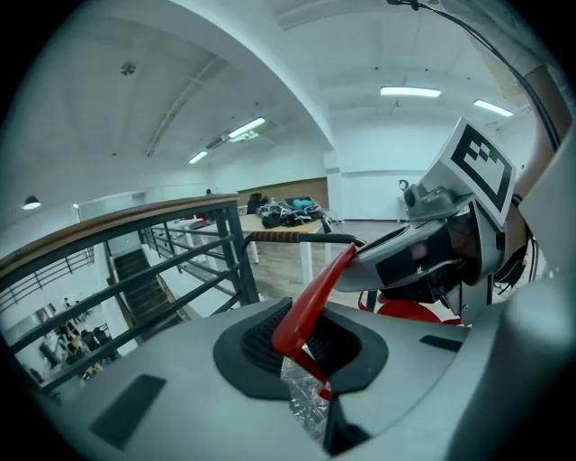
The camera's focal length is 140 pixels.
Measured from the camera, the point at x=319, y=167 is 3.98 meters away.
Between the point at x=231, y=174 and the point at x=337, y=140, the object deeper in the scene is the point at x=231, y=174.
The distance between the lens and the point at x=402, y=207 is 3.25 meters.
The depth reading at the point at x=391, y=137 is 2.76 meters.
